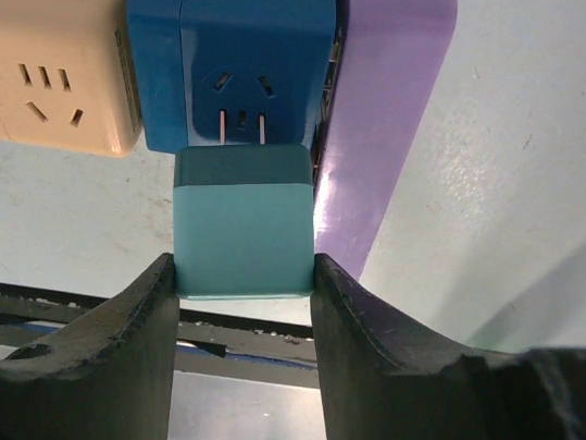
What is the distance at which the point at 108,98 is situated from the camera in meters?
0.138

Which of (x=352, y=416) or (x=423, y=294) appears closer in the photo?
(x=352, y=416)

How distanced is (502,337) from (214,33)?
1.240 feet

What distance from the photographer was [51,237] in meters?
0.319

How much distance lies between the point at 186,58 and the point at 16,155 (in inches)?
6.86

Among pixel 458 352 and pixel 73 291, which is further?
pixel 73 291

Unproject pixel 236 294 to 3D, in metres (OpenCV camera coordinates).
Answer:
(-0.017, 0.022, 0.136)

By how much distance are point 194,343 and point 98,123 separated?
340mm

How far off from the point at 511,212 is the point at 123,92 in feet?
0.754

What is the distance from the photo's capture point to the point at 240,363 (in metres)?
0.471

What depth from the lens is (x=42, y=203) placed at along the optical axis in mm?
287

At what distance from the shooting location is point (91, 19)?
0.396 feet

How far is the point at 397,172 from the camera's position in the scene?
0.181 metres

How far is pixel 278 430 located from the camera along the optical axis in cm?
68.3

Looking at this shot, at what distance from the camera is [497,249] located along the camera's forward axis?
1.022 feet

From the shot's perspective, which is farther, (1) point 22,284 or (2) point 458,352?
(1) point 22,284

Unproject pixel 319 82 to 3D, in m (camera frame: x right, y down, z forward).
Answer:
(0.008, -0.041, 0.140)

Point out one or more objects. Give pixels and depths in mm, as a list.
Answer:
- blue cube [250, 40]: 130 mm
- purple strip [391, 73]: 146 mm
- tan cube [38, 46]: 124 mm
